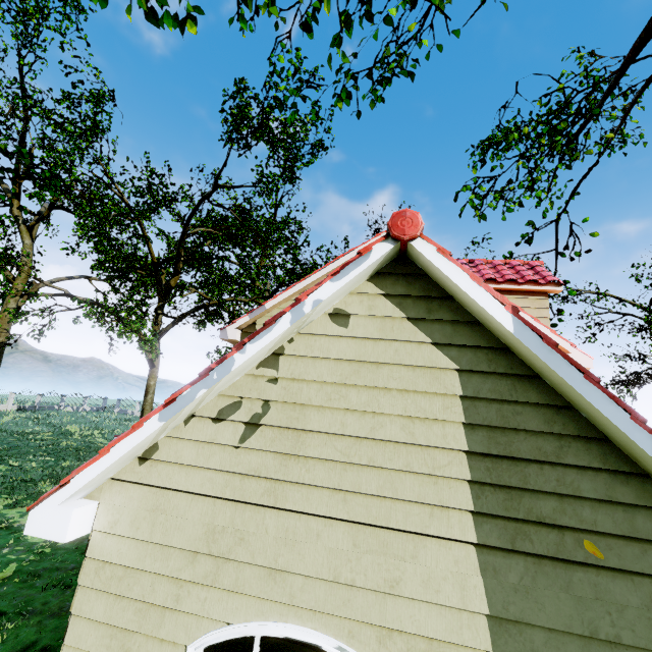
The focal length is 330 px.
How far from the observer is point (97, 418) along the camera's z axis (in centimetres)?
3772

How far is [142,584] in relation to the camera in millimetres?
3188

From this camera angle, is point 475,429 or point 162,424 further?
point 162,424

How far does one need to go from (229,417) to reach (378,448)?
1.58 meters

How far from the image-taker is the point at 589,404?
274 centimetres

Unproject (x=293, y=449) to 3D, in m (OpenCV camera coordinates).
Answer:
(-0.32, 1.25, 3.28)

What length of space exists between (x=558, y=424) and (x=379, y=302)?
6.57 feet

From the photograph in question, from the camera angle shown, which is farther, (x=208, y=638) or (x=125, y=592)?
(x=125, y=592)

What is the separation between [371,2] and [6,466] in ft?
76.7

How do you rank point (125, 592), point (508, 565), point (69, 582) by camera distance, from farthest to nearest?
point (69, 582), point (125, 592), point (508, 565)

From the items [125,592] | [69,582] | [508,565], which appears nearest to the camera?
[508,565]

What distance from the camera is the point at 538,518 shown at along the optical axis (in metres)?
2.81

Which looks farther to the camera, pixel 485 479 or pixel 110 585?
pixel 110 585

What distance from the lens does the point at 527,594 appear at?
8.80 feet

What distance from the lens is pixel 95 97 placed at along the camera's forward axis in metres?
15.3

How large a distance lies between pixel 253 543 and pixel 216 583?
0.48 m

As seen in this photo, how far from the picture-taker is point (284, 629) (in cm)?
290

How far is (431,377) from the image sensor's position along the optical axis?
3.25 meters

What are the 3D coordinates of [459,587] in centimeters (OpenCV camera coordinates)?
(114, 222, 277)

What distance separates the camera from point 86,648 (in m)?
3.12

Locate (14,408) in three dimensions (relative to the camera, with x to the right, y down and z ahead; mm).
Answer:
(-33832, 8915, 35438)

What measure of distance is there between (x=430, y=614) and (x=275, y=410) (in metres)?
2.20

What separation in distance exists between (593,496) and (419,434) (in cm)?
149
